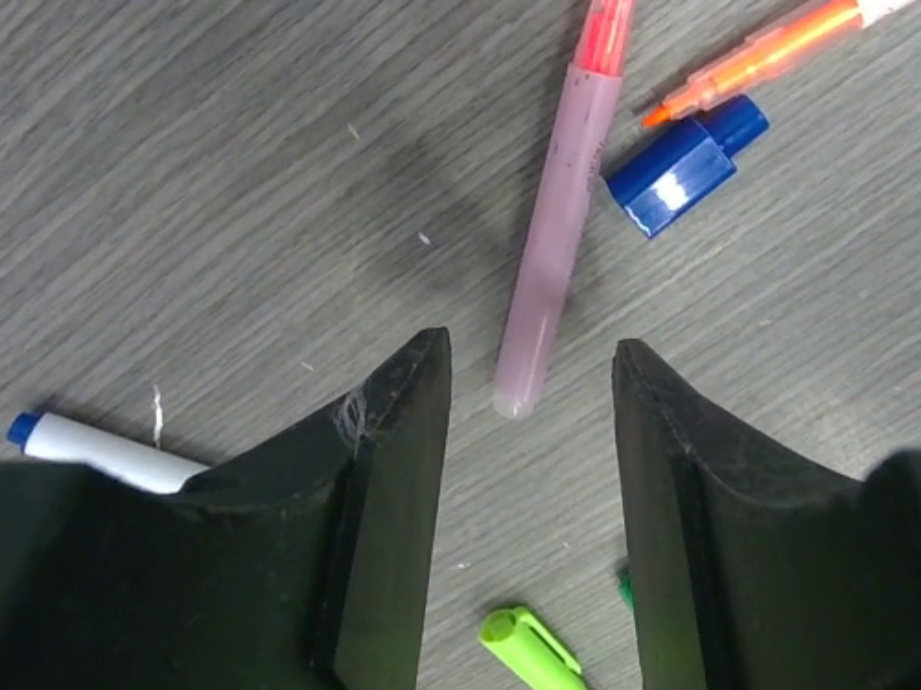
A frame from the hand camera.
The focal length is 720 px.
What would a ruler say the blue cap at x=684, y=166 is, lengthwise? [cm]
3.2

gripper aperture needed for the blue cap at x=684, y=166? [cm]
1.5

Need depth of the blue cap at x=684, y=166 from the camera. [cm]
14.3

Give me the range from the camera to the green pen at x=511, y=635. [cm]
19.7

